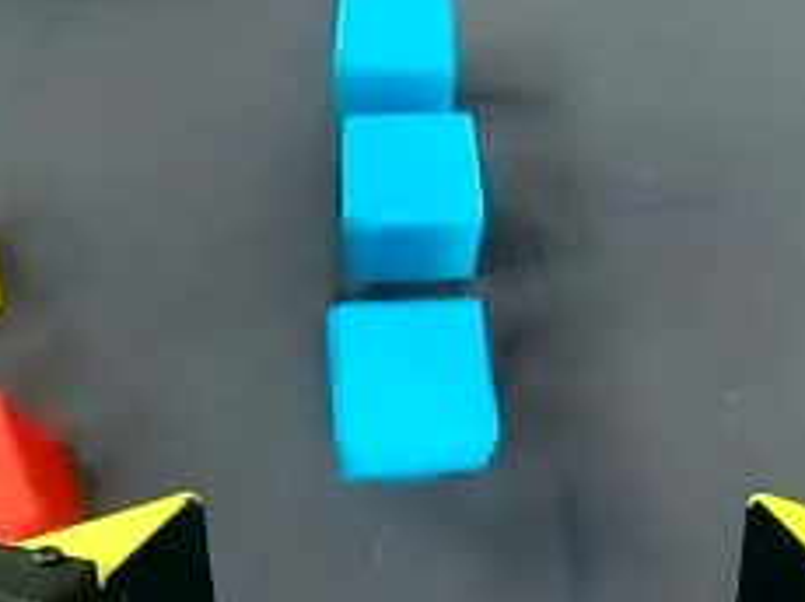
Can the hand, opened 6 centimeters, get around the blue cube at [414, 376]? Yep.
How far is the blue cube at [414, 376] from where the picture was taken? 136 millimeters.
